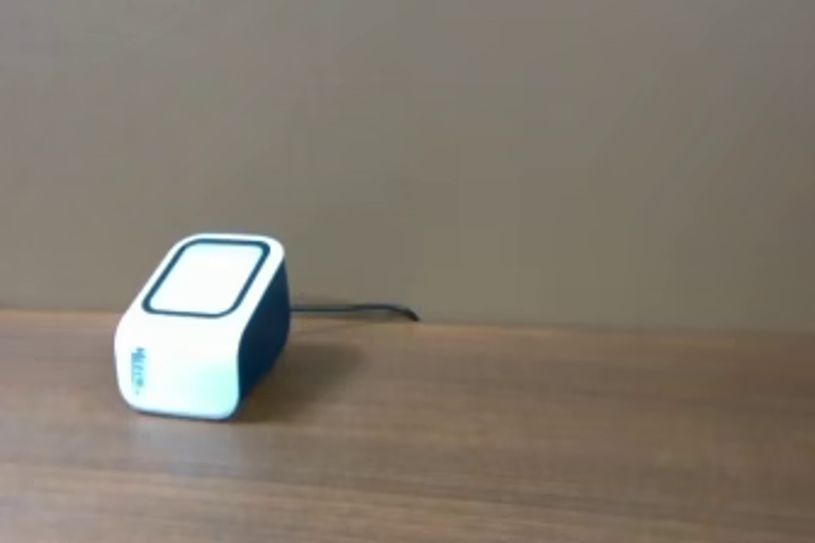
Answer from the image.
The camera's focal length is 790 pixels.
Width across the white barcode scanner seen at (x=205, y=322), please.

~11.2 cm

